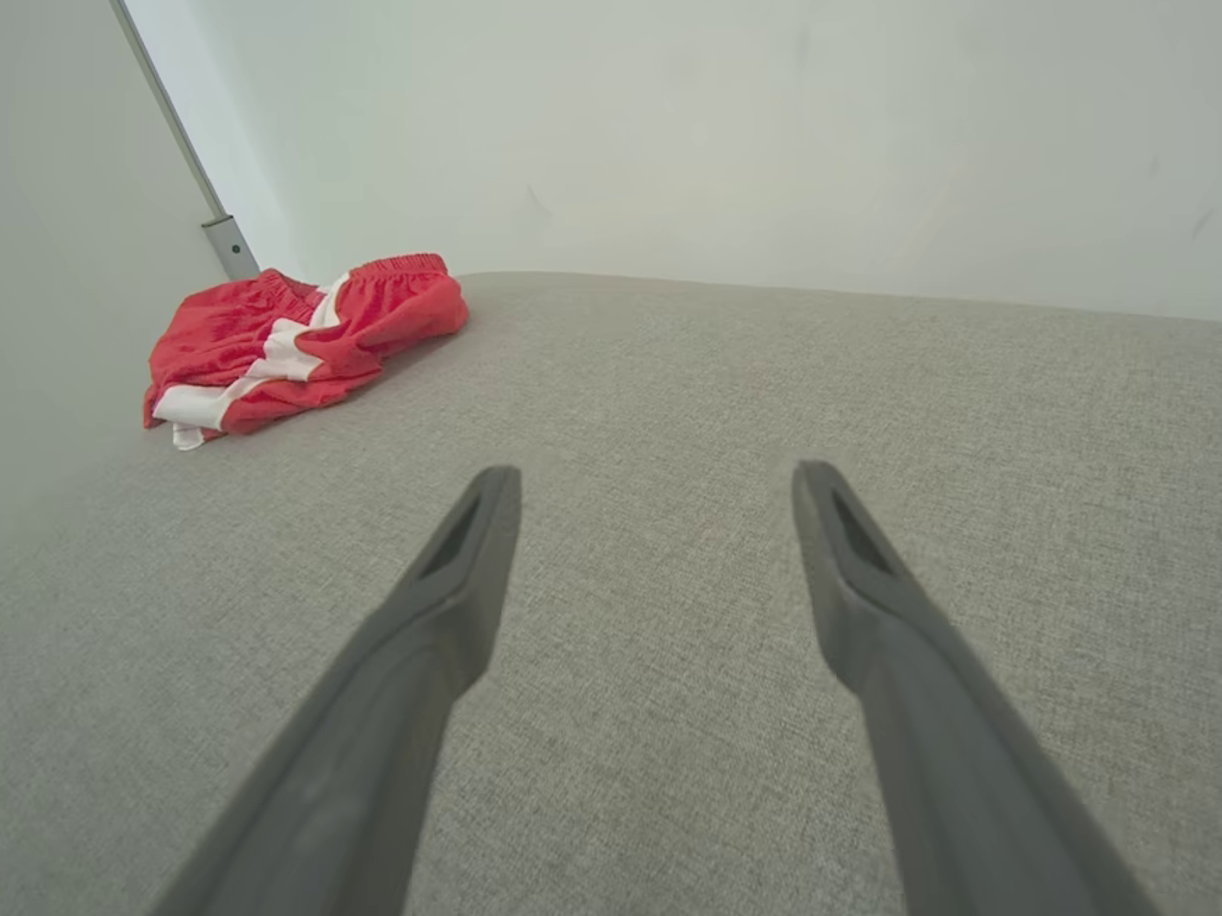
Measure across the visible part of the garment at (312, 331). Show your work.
True span ≈ 19.4 cm
Edge pixels: (146, 389), (456, 281)
Span in pixels = √((456 − 146)² + (389 − 281)²) = 328 px
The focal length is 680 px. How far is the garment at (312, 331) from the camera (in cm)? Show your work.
Distance from the camera = focal length × true span / span in pixels = 680 × 19.4 / 328 = 40.2 cm
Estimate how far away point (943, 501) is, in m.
0.22
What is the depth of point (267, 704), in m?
0.22
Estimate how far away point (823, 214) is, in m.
0.56
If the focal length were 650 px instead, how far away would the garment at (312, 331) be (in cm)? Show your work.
Distance from the camera = focal length × true span / span in pixels = 650 × 19.4 / 328 = 38.4 cm
